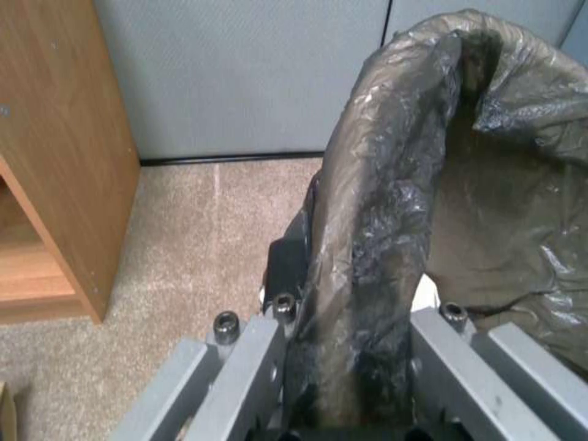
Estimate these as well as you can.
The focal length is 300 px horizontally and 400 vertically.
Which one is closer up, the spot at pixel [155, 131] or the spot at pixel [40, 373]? the spot at pixel [40, 373]
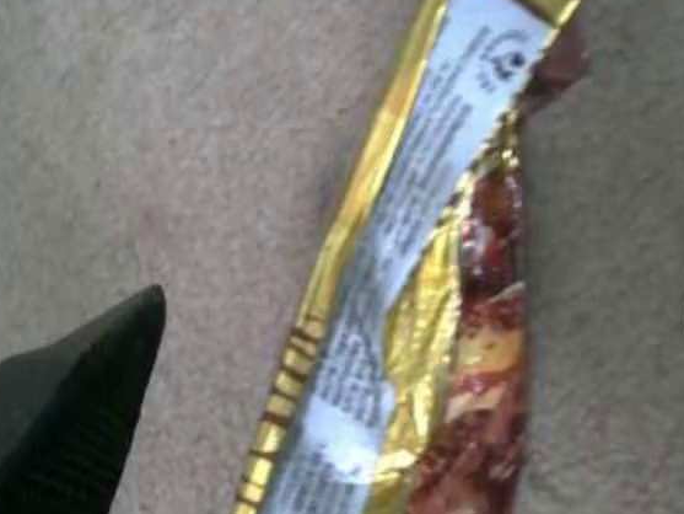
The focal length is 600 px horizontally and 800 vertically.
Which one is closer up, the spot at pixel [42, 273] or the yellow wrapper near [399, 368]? the yellow wrapper near [399, 368]
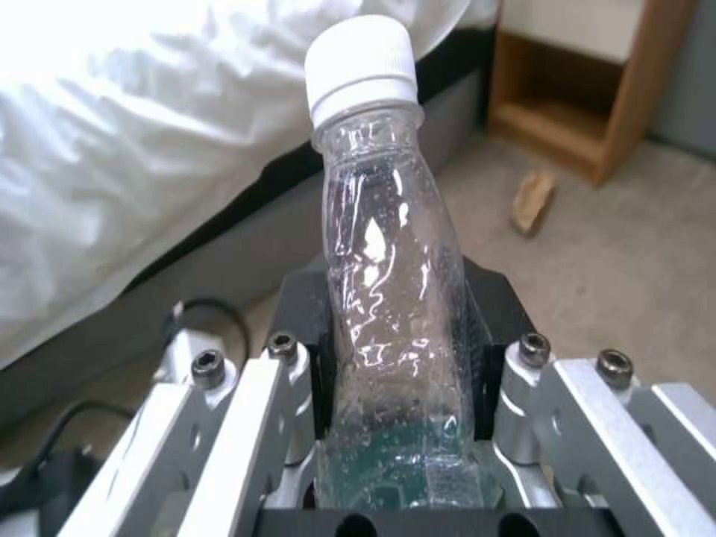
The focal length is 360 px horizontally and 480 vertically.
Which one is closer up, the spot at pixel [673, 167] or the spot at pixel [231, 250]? the spot at pixel [231, 250]
